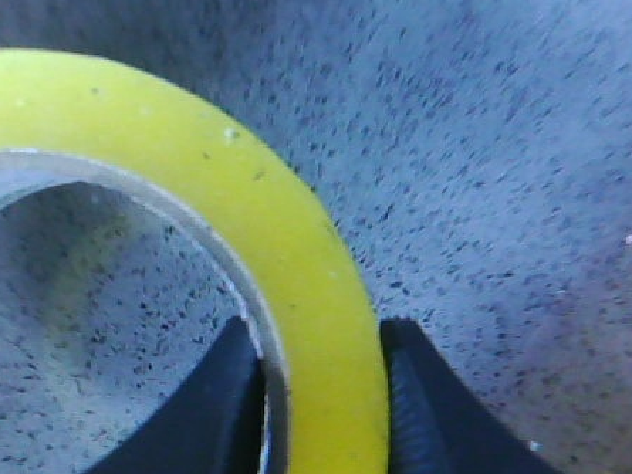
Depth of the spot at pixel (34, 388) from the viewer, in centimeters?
21.5 centimeters
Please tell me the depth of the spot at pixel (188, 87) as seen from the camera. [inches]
8.8 inches
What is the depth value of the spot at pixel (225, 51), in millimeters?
224 millimeters
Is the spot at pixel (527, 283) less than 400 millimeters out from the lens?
Yes
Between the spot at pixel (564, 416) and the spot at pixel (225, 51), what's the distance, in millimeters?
158 millimeters
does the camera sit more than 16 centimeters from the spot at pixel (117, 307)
Yes
